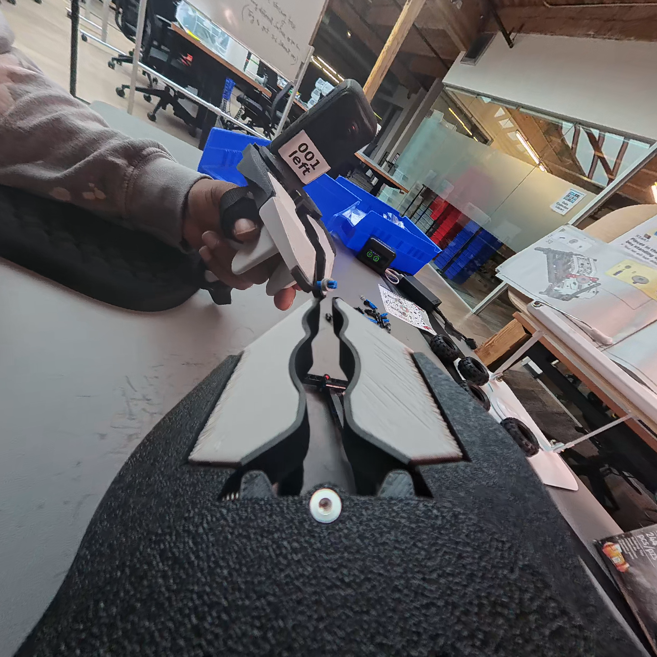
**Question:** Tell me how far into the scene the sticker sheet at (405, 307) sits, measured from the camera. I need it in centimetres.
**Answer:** Approximately 58.7 cm

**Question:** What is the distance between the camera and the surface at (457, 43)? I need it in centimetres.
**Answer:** Approximately 452.3 cm

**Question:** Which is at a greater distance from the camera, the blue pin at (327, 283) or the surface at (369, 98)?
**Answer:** The surface at (369, 98)

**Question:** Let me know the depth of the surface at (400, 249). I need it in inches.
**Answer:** Approximately 28.4 in

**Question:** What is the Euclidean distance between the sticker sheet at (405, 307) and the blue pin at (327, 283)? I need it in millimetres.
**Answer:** Approximately 467 mm

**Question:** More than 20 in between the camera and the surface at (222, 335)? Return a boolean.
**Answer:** False

